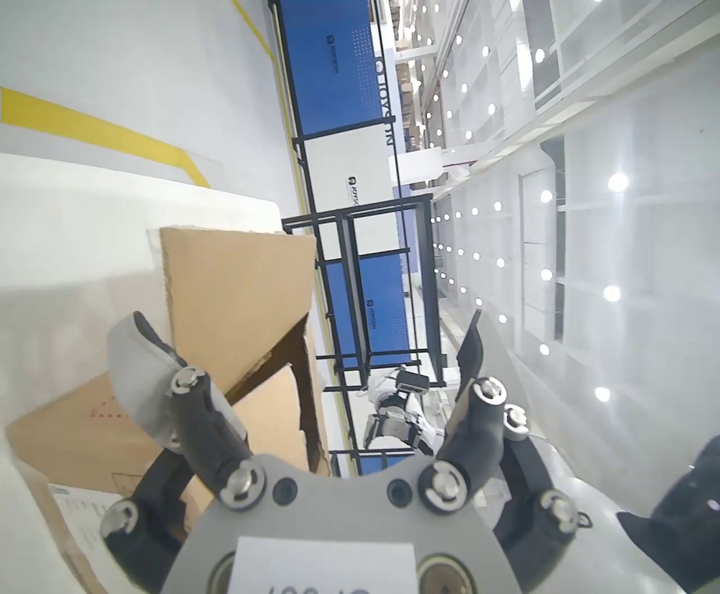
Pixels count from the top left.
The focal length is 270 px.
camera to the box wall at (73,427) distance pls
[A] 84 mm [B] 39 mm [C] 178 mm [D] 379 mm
C
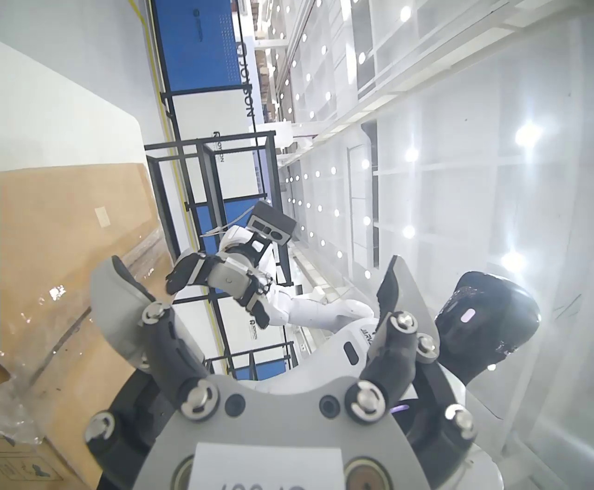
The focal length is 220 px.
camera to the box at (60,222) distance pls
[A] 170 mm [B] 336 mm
A
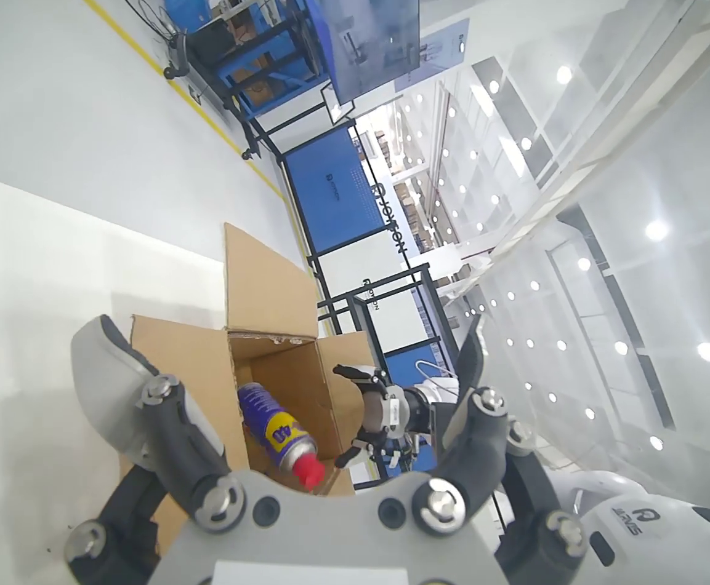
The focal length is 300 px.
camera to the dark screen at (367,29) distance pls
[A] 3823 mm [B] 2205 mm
B
